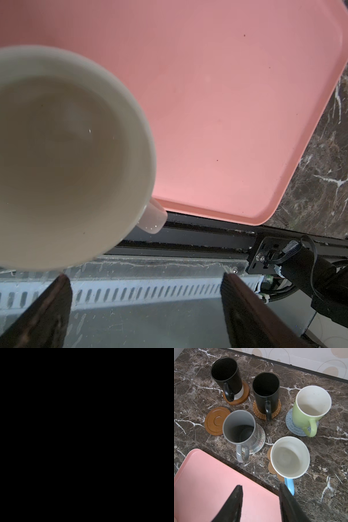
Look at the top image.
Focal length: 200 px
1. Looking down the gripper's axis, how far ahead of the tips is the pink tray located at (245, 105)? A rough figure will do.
~7 inches
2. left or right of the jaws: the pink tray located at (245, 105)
right
